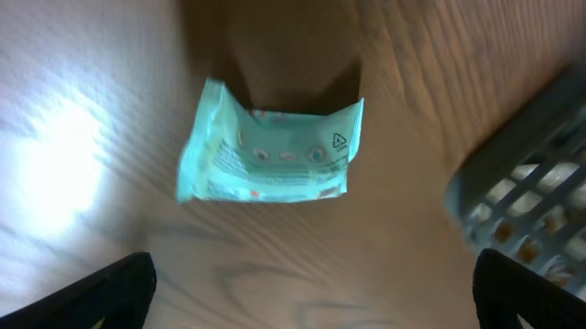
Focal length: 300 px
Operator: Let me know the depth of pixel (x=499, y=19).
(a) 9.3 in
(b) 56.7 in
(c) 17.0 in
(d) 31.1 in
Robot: (a)
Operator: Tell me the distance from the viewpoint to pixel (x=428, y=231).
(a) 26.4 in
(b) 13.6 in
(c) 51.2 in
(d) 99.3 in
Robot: (b)
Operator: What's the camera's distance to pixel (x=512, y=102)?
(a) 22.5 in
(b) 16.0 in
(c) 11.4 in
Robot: (c)
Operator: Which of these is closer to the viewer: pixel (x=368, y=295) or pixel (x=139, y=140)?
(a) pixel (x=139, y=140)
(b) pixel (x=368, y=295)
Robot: (a)
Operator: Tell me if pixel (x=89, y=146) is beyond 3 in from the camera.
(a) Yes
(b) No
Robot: (a)
